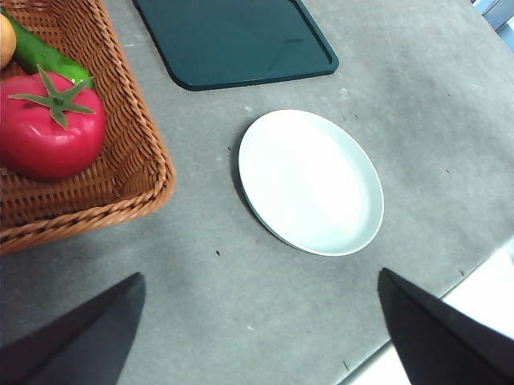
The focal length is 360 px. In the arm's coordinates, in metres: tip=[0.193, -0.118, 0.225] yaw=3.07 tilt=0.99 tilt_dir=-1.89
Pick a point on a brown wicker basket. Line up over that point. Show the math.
Brown wicker basket: at (140, 172)
Going straight down, the gripper lands at: (171, 370)
Error right in the picture ~ -0.052 m
Error up in the picture ~ 0.140 m
Picture right, in the arm's axes = (cos(yaw), sin(yaw)) = (cos(3.07), sin(3.07)) = (-0.997, 0.072)
Picture up, in the arm's axes = (-sin(yaw), cos(yaw)) = (-0.072, -0.997)
Move = error right * picture right + error up * picture up = -0.052 * (-0.997, 0.072) + 0.140 * (-0.072, -0.997) = (0.042, -0.143) m
New position = tip + move = (0.193, -0.118) + (0.042, -0.143) = (0.235, -0.261) m
Length of the move = sqrt(0.042**2 + (-0.143)**2) = 0.149 m
Lined up already (within 0.02 m)? 0.149 >= 0.02, so no
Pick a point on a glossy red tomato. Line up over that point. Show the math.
Glossy red tomato: at (48, 132)
Going straight down, the gripper lands at: (171, 370)
Error right in the picture ~ -0.116 m
Error up in the picture ~ 0.133 m
Picture right, in the arm's axes = (cos(yaw), sin(yaw)) = (cos(3.07), sin(3.07)) = (-0.997, 0.072)
Picture up, in the arm's axes = (-sin(yaw), cos(yaw)) = (-0.072, -0.997)
Move = error right * picture right + error up * picture up = -0.116 * (-0.997, 0.072) + 0.133 * (-0.072, -0.997) = (0.106, -0.141) m
New position = tip + move = (0.193, -0.118) + (0.106, -0.141) = (0.299, -0.259) m
Length of the move = sqrt(0.106**2 + (-0.141)**2) = 0.176 m
Lined up already (within 0.02 m)? 0.176 >= 0.02, so no
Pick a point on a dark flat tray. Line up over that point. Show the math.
Dark flat tray: at (234, 41)
Going straight down, the gripper lands at: (171, 370)
Error right in the picture ~ 0.025 m
Error up in the picture ~ 0.394 m
Picture right, in the arm's axes = (cos(yaw), sin(yaw)) = (cos(3.07), sin(3.07)) = (-0.997, 0.072)
Picture up, in the arm's axes = (-sin(yaw), cos(yaw)) = (-0.072, -0.997)
Move = error right * picture right + error up * picture up = 0.025 * (-0.997, 0.072) + 0.394 * (-0.072, -0.997) = (-0.053, -0.391) m
New position = tip + move = (0.193, -0.118) + (-0.053, -0.391) = (0.140, -0.509) m
Length of the move = sqrt((-0.053)**2 + (-0.391)**2) = 0.395 m
Lined up already (within 0.02 m)? 0.395 >= 0.02, so no
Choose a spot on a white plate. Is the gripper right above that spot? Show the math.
White plate: at (312, 180)
Going straight down, the gripper lands at: (171, 370)
Error right in the picture ~ 0.136 m
Error up in the picture ~ 0.207 m
Picture right, in the arm's axes = (cos(yaw), sin(yaw)) = (cos(3.07), sin(3.07)) = (-0.997, 0.072)
Picture up, in the arm's axes = (-sin(yaw), cos(yaw)) = (-0.072, -0.997)
Move = error right * picture right + error up * picture up = 0.136 * (-0.997, 0.072) + 0.207 * (-0.072, -0.997) = (-0.150, -0.197) m
New position = tip + move = (0.193, -0.118) + (-0.150, -0.197) = (0.043, -0.315) m
Length of the move = sqrt((-0.150)**2 + (-0.197)**2) = 0.248 m
Lined up (within 0.02 m)? 0.248 >= 0.02, so no
